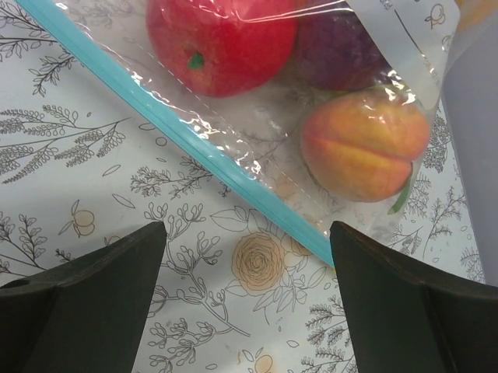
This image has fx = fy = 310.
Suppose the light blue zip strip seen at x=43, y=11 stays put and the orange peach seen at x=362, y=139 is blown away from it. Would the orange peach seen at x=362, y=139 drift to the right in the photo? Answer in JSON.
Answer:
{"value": "yes"}
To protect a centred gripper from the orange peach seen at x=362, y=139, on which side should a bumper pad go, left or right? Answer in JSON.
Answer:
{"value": "right"}
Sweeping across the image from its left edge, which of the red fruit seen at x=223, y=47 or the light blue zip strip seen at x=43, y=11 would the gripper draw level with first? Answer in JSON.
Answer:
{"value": "the light blue zip strip"}
